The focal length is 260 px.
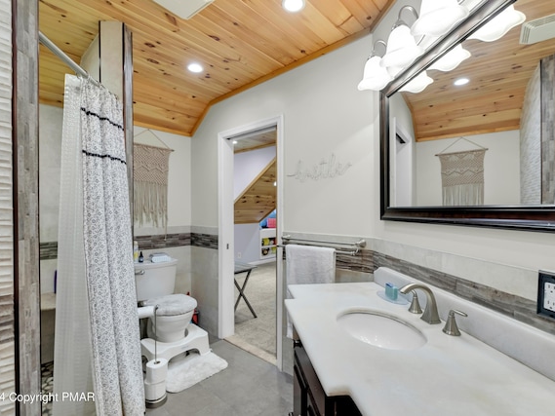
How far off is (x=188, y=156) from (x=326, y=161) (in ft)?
5.87

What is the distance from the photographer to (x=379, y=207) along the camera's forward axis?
4.87 feet

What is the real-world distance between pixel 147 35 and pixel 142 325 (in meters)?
2.36

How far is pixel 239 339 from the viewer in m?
2.52

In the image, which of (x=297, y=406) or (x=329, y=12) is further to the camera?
(x=329, y=12)

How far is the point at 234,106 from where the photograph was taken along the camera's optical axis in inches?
95.7

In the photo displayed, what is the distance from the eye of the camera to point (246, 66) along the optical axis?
2.05 metres

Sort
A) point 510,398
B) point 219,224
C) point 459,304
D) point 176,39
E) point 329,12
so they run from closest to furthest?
point 510,398 < point 459,304 < point 329,12 < point 176,39 < point 219,224

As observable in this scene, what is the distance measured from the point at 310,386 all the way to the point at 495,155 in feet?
3.36

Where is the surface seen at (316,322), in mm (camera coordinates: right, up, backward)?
(149, -436, -965)

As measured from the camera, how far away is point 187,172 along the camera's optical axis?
2914 millimetres

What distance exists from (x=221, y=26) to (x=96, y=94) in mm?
866

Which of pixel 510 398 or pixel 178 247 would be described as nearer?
pixel 510 398

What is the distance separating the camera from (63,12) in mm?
1493

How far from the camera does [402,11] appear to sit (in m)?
1.15

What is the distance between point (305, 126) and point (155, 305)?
1.78m

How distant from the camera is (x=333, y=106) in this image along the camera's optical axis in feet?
5.72

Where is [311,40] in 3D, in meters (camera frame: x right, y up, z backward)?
(0.23, 1.13, -1.72)

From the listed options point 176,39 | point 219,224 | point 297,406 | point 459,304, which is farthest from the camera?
point 219,224

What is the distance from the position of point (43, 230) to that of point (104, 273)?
132cm

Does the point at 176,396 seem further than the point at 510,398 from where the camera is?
Yes

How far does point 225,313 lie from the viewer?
2557 millimetres

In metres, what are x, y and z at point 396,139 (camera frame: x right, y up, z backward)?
(0.65, 0.37, -1.37)
